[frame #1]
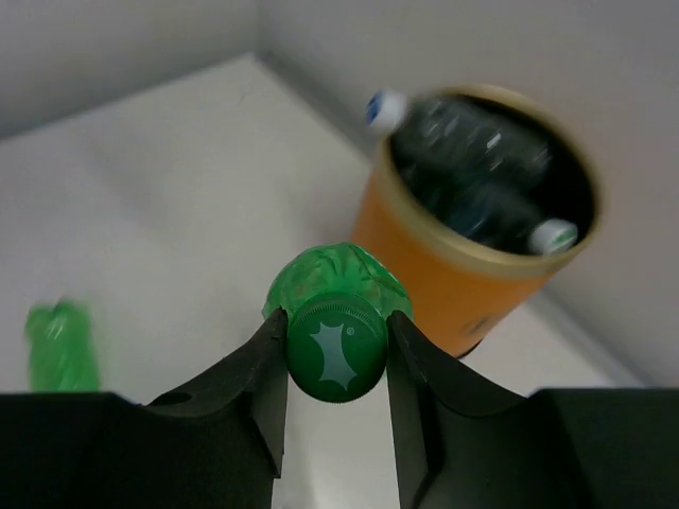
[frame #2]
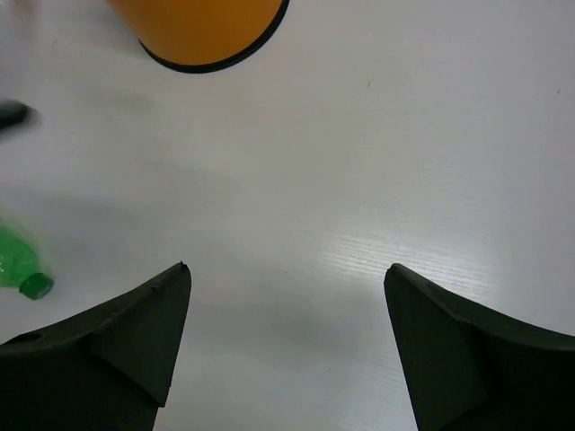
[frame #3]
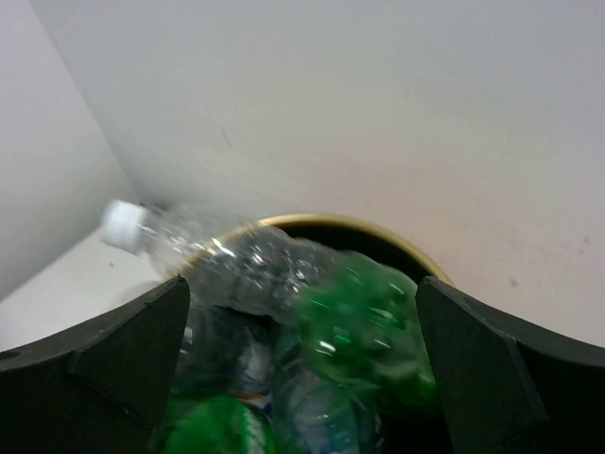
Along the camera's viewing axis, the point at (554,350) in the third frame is 3 inches out.
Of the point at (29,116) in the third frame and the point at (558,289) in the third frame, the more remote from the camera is the point at (29,116) in the third frame.
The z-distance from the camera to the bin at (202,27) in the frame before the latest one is 16 inches.
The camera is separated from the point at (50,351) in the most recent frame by 3 inches.
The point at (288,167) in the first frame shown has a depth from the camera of 28 inches.
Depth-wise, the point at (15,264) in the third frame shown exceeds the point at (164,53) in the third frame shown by 9 inches.
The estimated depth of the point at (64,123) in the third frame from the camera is 28 inches.
